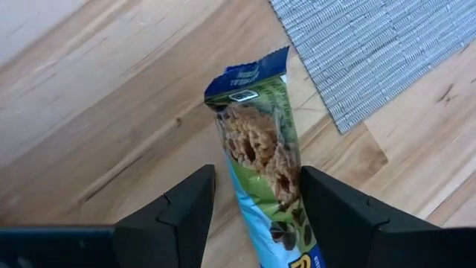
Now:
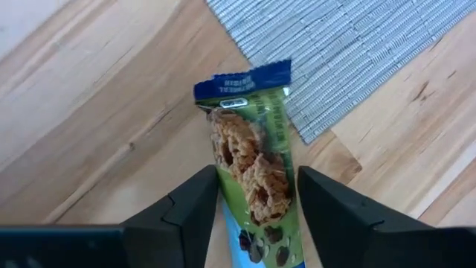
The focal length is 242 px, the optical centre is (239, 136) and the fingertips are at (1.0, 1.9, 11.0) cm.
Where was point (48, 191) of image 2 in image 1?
[93, 160]
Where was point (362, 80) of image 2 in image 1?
[396, 78]
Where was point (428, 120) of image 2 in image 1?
[449, 121]
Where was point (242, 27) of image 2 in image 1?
[293, 15]
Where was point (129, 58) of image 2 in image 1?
[182, 35]
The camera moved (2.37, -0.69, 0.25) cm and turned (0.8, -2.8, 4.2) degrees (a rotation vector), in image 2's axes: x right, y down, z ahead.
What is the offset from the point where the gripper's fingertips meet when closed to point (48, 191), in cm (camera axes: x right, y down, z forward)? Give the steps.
In image 1: (93, 160)
Lens distortion: small
Without the rotation = (93, 160) rotated by (-0.8, 2.8, -4.2) degrees = (111, 173)
Parallax in x = 111 - 48 = 63 px
Pixels from centre = 111 - 239 = -128 px
Depth = (focal length * move right - pixels from centre * move ahead) / parallax = (242 * 2.37 - (-128) * 0.25) / 63 = (573.54 - (-32)) / 63 = 605.54 / 63 = 9.6 cm
Right of the camera = (x - centre x) * depth / focal length = (48 - 239) * 9.6 / 242 = -7.6 cm
Down from the camera = (y - centre y) * depth / focal length = (191 - 136) * 9.6 / 242 = 2.2 cm
From the fingertips = (right, down, depth) - fingertips = (-7.6, 2.2, 9.6) - (1.0, 1.9, 11.0) = (-8.6, 0.3, -1.4) cm
Between the fingers? no
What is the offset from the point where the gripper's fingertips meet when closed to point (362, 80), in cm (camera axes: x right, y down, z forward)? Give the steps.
In image 1: (396, 78)
Lens distortion: small
Without the rotation = (396, 78) rotated by (-0.8, 2.8, -4.2) degrees = (408, 68)
Parallax in x = 408 - 362 = 46 px
Pixels from centre = 408 - 239 = 169 px
Depth = (focal length * move right - pixels from centre * move ahead) / parallax = (242 * 2.37 - 169 * 0.25) / 46 = (573.54 - 42.25) / 46 = 531.29 / 46 = 11.5 cm
Right of the camera = (x - centre x) * depth / focal length = (362 - 239) * 11.5 / 242 = 5.8 cm
Down from the camera = (y - centre y) * depth / focal length = (80 - 136) * 11.5 / 242 = -2.7 cm
From the fingertips = (right, down, depth) - fingertips = (5.8, -2.7, 11.5) - (1.0, 1.9, 11.0) = (4.8, -4.6, 0.5) cm
Between the fingers? no
